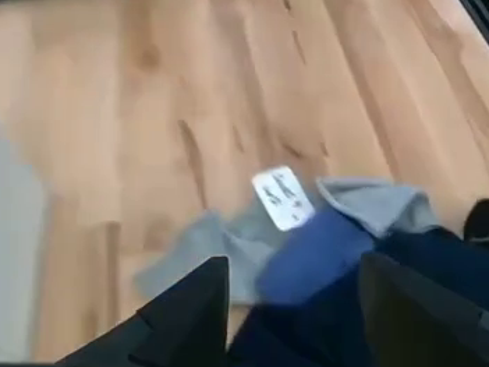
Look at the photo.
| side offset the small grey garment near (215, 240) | left by 4.1 centimeters |
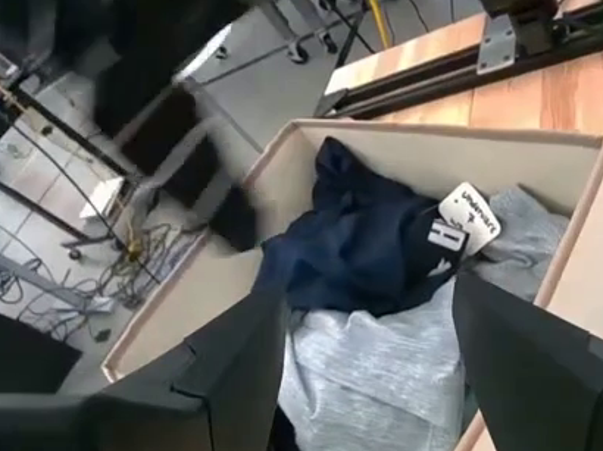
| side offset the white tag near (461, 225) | right by 8.9 centimeters |
